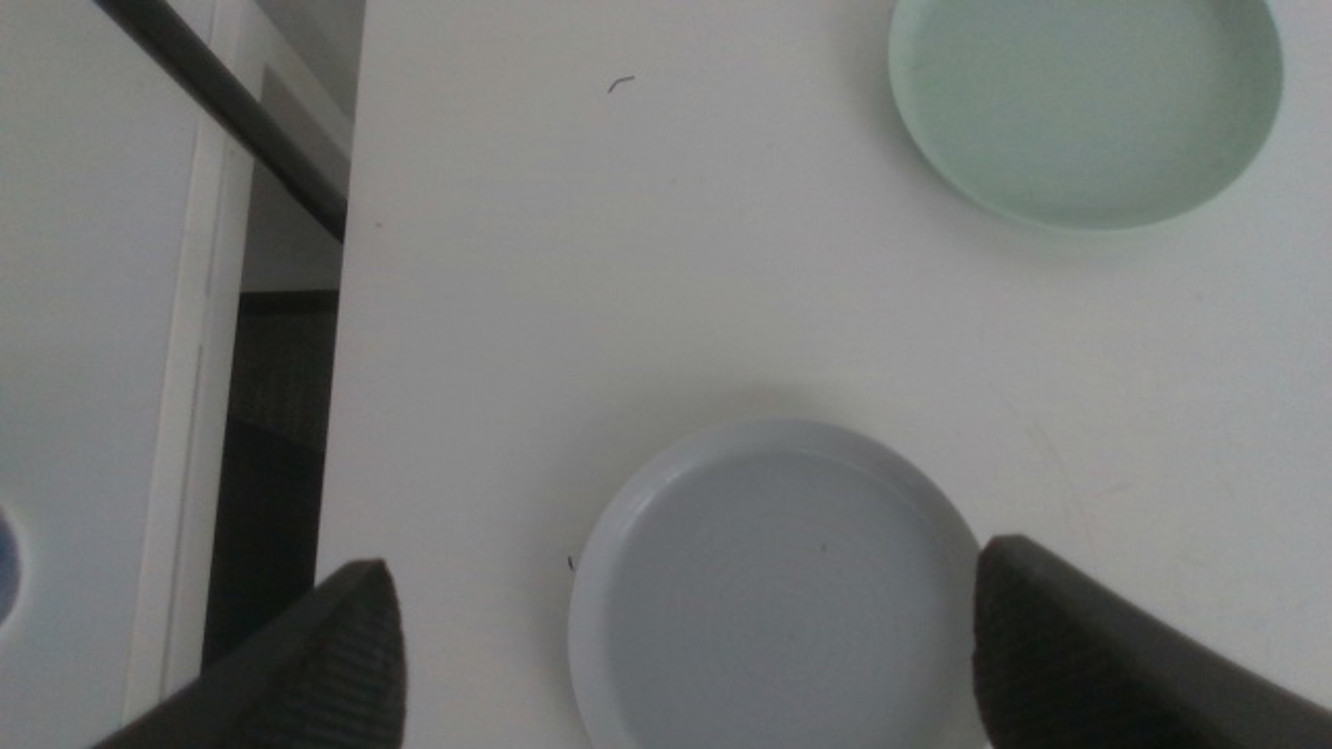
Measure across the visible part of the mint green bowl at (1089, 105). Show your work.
Physical size ≈ 17.9 cm
Edge pixels: (902, 114), (1274, 114)
Apparent size = 1274 − 902 = 372 px
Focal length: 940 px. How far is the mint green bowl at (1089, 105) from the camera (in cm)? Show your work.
Depth = focal length × physical size / apparent size = 940 × 17.9 / 372 = 45.2 cm
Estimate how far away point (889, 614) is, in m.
0.414
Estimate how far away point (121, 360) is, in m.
0.485
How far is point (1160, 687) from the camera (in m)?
0.080
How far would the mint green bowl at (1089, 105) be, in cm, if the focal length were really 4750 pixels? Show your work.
Depth = focal length × physical size / apparent size = 4750 × 17.9 / 372 = 228.6 cm
